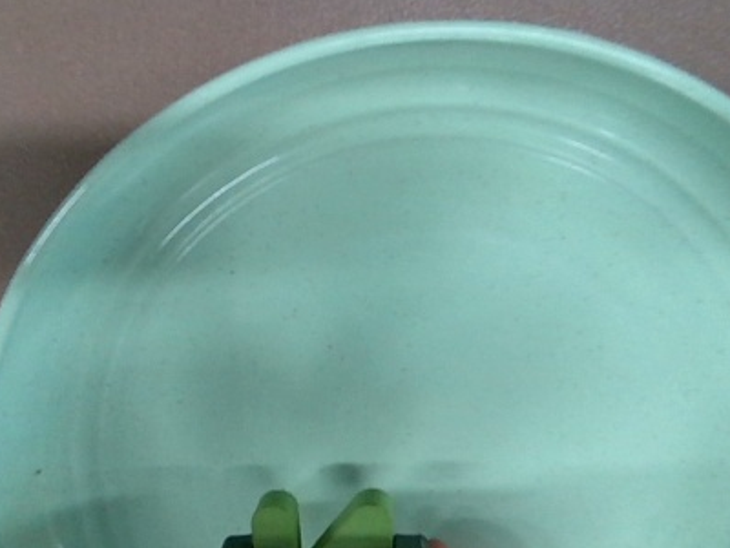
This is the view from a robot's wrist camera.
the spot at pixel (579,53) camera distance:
125 mm
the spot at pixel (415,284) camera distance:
157 mm
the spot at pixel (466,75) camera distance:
136 mm
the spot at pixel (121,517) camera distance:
168 mm
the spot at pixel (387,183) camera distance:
152 mm
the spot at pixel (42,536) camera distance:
157 mm
